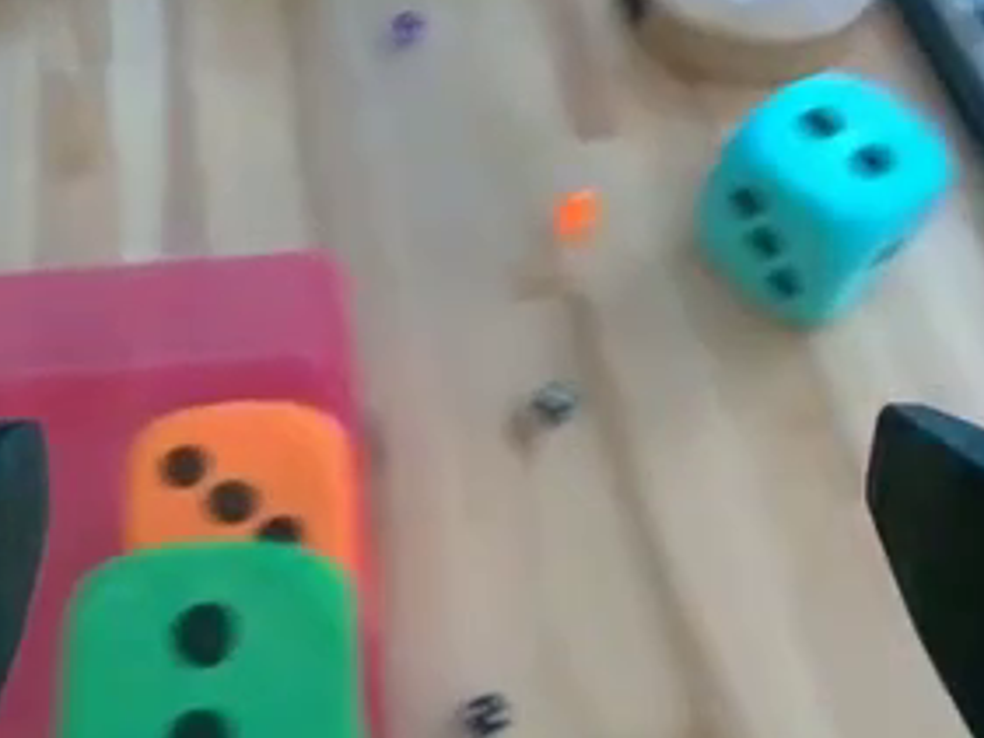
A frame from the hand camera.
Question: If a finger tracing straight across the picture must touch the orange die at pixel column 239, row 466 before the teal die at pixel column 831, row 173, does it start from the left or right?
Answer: left

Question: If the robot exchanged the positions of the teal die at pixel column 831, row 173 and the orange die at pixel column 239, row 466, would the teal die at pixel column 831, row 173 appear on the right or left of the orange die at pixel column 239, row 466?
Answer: left

